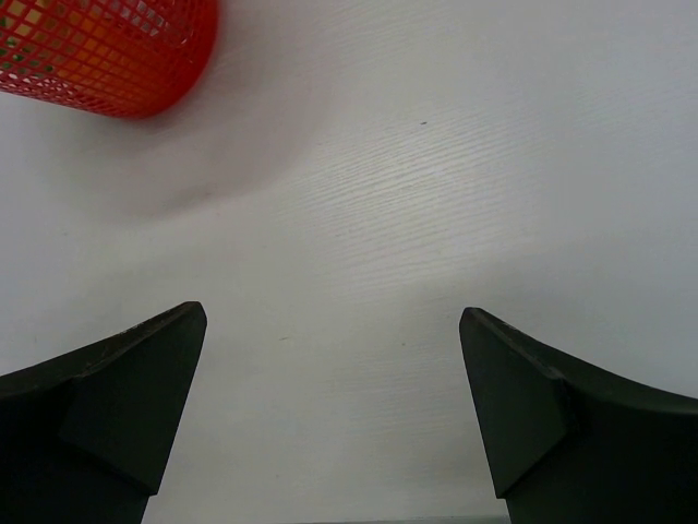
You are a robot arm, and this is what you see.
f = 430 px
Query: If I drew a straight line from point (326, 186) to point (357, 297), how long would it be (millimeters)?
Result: 96 mm
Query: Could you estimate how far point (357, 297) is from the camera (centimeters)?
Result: 34.8 cm
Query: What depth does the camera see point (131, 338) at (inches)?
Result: 4.2 in
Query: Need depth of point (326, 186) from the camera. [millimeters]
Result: 357 mm
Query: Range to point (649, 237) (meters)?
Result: 0.282 m
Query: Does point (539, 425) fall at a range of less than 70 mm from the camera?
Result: no
